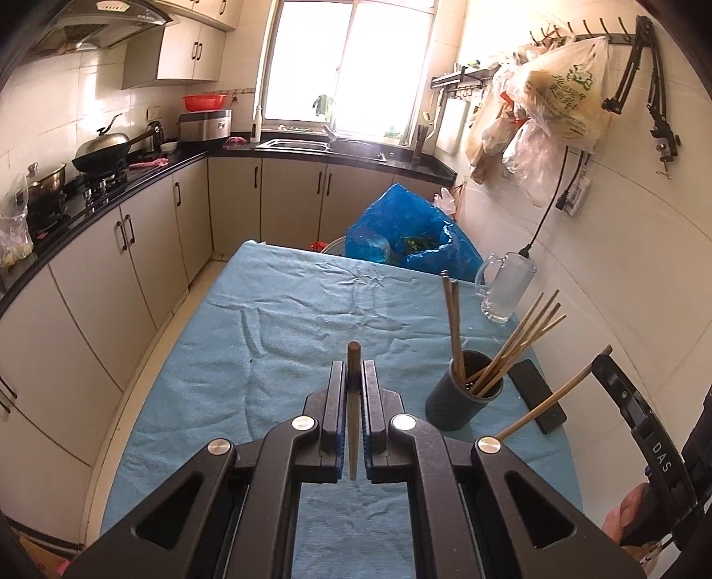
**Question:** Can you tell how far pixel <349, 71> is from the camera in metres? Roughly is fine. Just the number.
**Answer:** 1.5

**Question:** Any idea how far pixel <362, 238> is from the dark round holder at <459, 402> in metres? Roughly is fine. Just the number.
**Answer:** 0.6

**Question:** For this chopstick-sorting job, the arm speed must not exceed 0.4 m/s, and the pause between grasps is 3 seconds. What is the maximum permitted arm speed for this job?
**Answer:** 0.4 m/s.

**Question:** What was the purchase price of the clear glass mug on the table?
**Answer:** The price of the glass mug cannot be determined from the photo.

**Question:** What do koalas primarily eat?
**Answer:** Koalas primarily eat eucalyptus leaves.

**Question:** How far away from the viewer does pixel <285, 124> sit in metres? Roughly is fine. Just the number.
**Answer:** 1.7

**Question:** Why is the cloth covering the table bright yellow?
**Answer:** The cloth covering the table is not yellow; it is blue.

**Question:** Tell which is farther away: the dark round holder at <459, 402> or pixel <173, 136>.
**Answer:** pixel <173, 136>

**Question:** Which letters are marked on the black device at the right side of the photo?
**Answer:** The letters "DAS".

